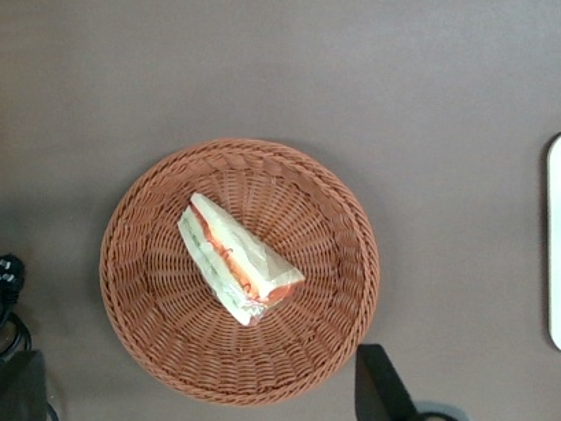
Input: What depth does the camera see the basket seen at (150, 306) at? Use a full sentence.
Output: Relative to the camera, the basket seen at (150, 306) sits at a depth of 60.6 cm.
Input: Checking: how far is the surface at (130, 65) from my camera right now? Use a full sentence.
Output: The surface at (130, 65) has a depth from the camera of 56.6 cm.
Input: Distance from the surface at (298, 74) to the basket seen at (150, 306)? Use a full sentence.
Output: In the real scene, the basket seen at (150, 306) and the surface at (298, 74) are separated by 30.7 cm, point to point.
